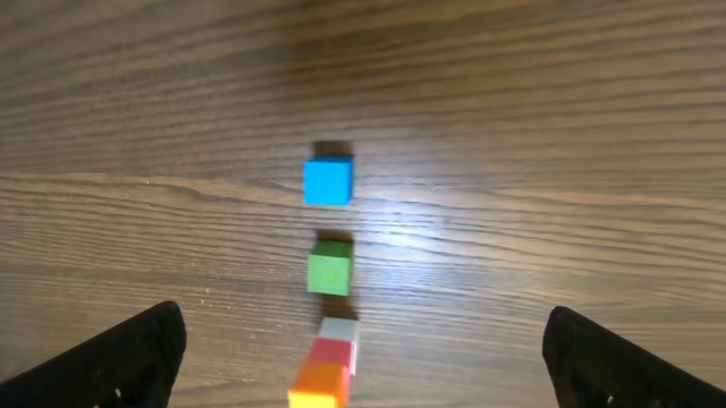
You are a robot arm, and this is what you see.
How much space is there between your fingertips and the orange cube at (318,384)? Use m. Just the number.
Answer:
0.13
How much space is there between your fingertips and the pale cube at (338,330)? Use m. Just the number.
Answer:
0.17
How much space is there between your fingertips and the red cube at (329,351)? Use m. Just the number.
Answer:
0.14
